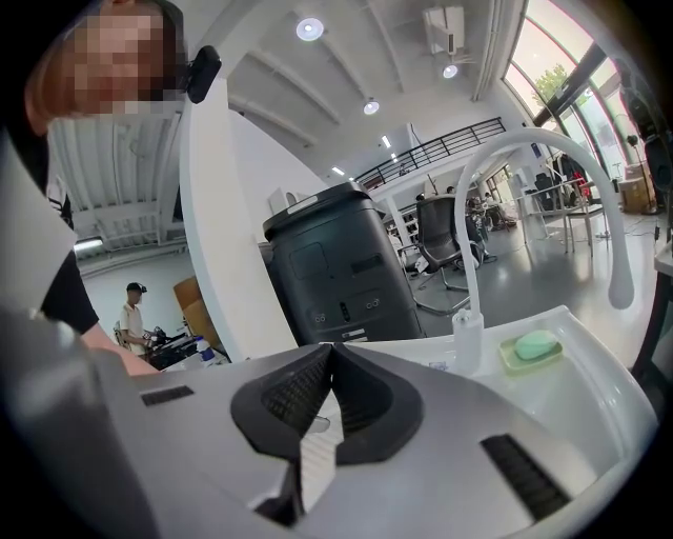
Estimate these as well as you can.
**Question:** Give me the range from the camera to point (373, 194).
1) 17.0 ft
2) 10.2 ft
**Answer:** 1)

**Question:** What's the z-distance of point (213, 147) from the camera?
1) 1.2 ft
2) 1.7 ft
**Answer:** 2)

**Question:** delta depth point (428, 264) vs point (265, 296)?
1) 1.2 ft
2) 0.7 ft
3) 3.7 ft
4) 2.1 ft
**Answer:** 4)

**Question:** Estimate depth: point (357, 256).
1) 1.1 ft
2) 2.0 ft
**Answer:** 2)

**Question:** At what distance from the camera does point (310, 123) appear?
1) 44.7 ft
2) 14.0 ft
3) 25.0 ft
4) 80.0 ft
**Answer:** 2)

**Question:** From where this photo was taken, how far away is point (270, 213)?
1) 9.7 ft
2) 6.4 ft
**Answer:** 2)

